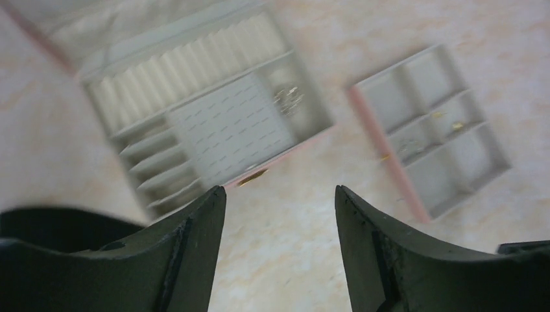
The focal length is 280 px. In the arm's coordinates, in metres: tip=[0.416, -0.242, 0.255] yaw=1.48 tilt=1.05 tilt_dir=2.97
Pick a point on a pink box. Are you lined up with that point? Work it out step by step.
Pink box: at (227, 130)
Where the gripper would land if lowered straight down: (255, 200)
Gap right in the image: about -0.037 m
Gap up in the image: about 0.073 m
Image right, in the arm's axes = (cos(yaw), sin(yaw)) = (cos(1.48), sin(1.48)) = (0.091, 0.996)
Image up, in the arm's axes = (-sin(yaw), cos(yaw)) = (-0.996, 0.091)
Move = gap right * image right + gap up * image up = -0.037 * (0.091, 0.996) + 0.073 * (-0.996, 0.091) = (-0.076, -0.030) m
Target = tip + move = (0.416, -0.242) + (-0.076, -0.030) = (0.340, -0.272) m
Distance to move = sqrt((-0.076)^2 + (-0.030)^2) = 0.082 m
Lined up (within 0.02 m)? 0.082 >= 0.02, so no
